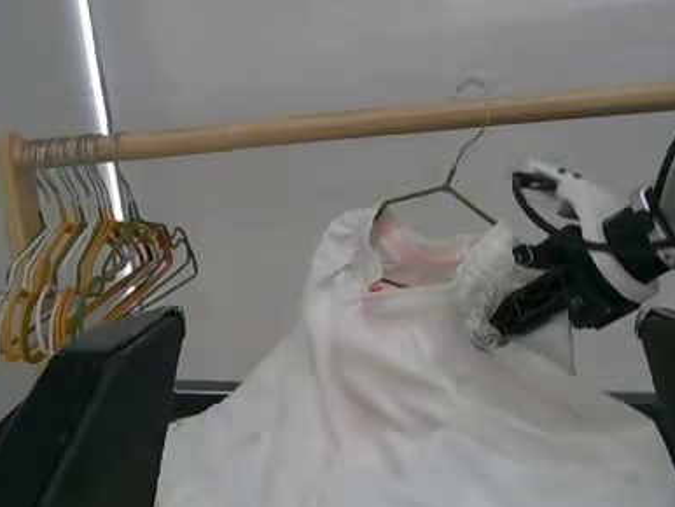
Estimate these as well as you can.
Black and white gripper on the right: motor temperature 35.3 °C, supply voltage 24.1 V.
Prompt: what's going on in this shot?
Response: A black and white robot gripper is at the shoulder of a white garment on a hanger, with more hangers bunched on the left of the rail.

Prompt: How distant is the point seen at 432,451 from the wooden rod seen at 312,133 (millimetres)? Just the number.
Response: 345

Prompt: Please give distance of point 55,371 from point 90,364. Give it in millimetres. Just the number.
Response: 4

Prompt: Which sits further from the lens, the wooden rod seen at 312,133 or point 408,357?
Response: wooden rod seen at 312,133

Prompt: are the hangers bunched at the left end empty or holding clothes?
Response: Empty

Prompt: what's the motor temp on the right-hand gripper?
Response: The motor temperature is 35.3 °C.

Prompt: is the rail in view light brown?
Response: Yes, the rail is light brown.

